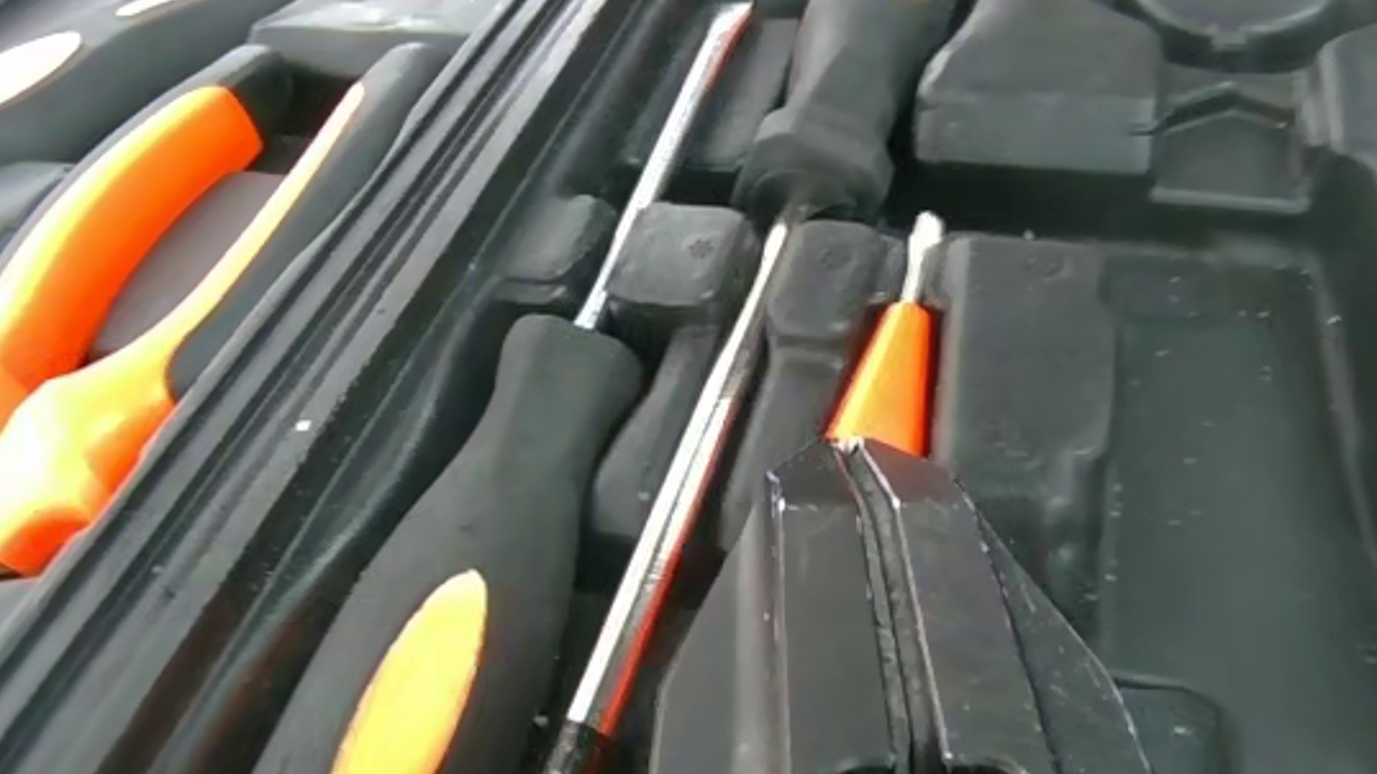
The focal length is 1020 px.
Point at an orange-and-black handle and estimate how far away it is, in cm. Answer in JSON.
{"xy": [32, 329], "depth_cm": 14.1}
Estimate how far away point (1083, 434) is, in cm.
11.2
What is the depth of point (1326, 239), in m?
0.14
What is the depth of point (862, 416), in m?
0.12
